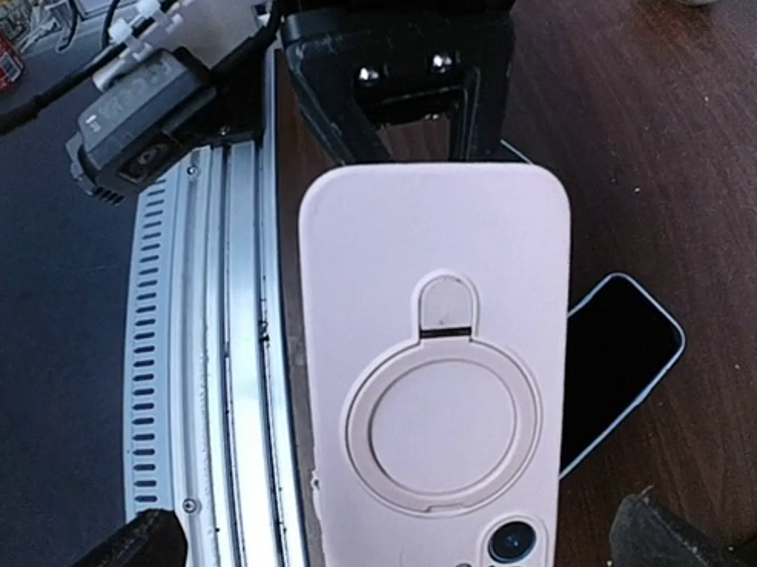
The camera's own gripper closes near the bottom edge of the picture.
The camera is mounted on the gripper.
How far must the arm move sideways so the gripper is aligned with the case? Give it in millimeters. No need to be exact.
10mm right
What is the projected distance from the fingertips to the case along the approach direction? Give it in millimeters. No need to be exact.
approx. 63mm
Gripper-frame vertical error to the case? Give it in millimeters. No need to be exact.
31mm up
